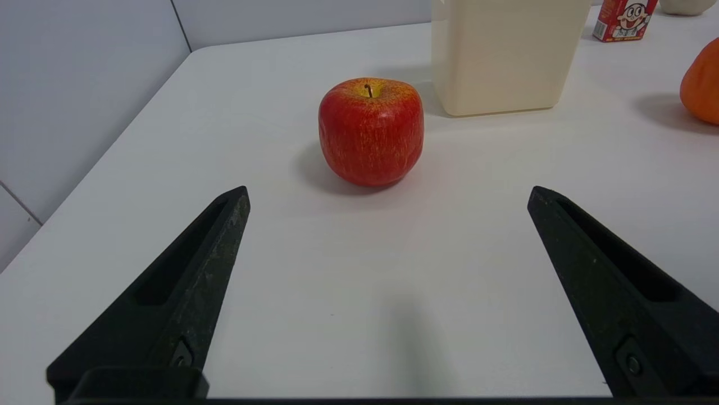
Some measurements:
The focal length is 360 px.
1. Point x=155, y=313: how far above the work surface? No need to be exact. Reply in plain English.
It's 0.11 meters up.
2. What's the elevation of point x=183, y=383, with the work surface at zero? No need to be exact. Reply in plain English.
Its height is 0.12 meters.
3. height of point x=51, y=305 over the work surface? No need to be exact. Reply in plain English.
It's 0.00 meters up.
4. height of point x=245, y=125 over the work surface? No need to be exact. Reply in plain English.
Its height is 0.00 meters.
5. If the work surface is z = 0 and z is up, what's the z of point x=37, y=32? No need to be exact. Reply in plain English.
It's 0.11 meters up.
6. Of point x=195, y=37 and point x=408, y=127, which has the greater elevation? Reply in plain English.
It's point x=408, y=127.
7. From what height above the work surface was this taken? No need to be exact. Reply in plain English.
The camera is at 0.17 meters.
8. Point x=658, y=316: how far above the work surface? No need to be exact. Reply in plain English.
Its height is 0.11 meters.
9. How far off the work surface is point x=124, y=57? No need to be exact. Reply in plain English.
It's 0.05 meters up.
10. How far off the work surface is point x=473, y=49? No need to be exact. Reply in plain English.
Its height is 0.06 meters.
